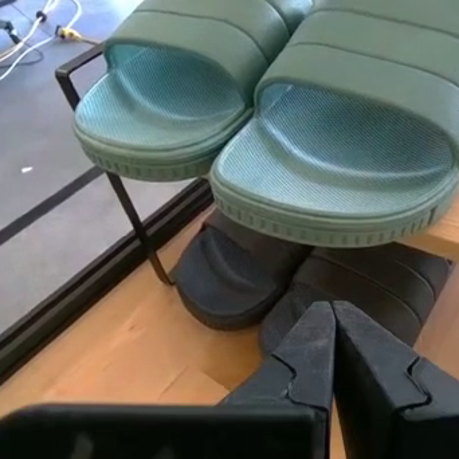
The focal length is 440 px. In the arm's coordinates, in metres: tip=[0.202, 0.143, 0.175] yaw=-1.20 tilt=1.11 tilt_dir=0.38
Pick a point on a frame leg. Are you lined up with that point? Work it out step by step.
Frame leg: pixel (152, 254)
Going straight down, the gripper lands: below the picture
Gap right in the picture ≈ -0.128 m
Gap up in the picture ≈ 0.175 m
Picture right, in the arm's axes = (cos(yaw), sin(yaw)) = (cos(-1.20), sin(-1.20)) = (0.362, -0.932)
Picture up, in the arm's axes = (-sin(yaw), cos(yaw)) = (0.932, 0.362)
Move = gap right × picture right + gap up × picture up = -0.128 × (0.362, -0.932) + 0.175 × (0.932, 0.362) = (0.117, 0.183) m
Goal = tip + move = (0.202, 0.143) + (0.117, 0.183) = (0.319, 0.326) m
Distance to move = √(0.117² + 0.183²) = 0.217 m
Lined up (within 0.02 m)? 0.217 ≥ 0.02, so no
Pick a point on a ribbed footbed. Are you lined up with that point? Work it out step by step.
Ribbed footbed: pixel (164, 99)
Going straight down, the gripper lands: below the picture
Gap right in the picture ≈ -0.073 m
Gap up in the picture ≈ 0.136 m
Picture right, in the arm's axes = (cos(yaw), sin(yaw)) = (cos(-1.20), sin(-1.20)) = (0.362, -0.932)
Picture up, in the arm's axes = (-sin(yaw), cos(yaw)) = (0.932, 0.362)
Move = gap right × picture right + gap up × picture up = -0.073 × (0.362, -0.932) + 0.136 × (0.932, 0.362) = (0.100, 0.117) m
Goal = tip + move = (0.202, 0.143) + (0.100, 0.117) = (0.302, 0.260) m
Distance to move = √(0.100² + 0.117²) = 0.154 m
Lined up (within 0.02 m)? 0.154 ≥ 0.02, so no
